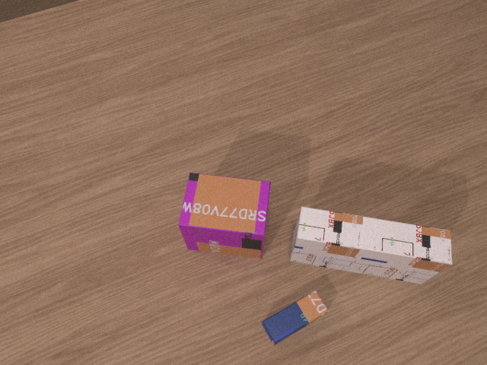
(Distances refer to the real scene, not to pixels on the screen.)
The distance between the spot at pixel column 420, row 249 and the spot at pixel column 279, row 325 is 132 mm.
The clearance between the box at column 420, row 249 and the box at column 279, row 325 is 27 mm.
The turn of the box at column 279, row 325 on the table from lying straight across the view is 29 degrees.
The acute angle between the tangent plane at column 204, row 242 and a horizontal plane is 90 degrees.
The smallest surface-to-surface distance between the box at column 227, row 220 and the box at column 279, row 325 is 52 mm.
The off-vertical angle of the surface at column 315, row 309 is 90 degrees.
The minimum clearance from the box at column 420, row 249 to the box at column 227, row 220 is 27 mm.
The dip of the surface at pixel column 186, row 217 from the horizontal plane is 0 degrees.
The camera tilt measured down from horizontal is 63 degrees.
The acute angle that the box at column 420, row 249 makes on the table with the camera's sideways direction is 10 degrees.
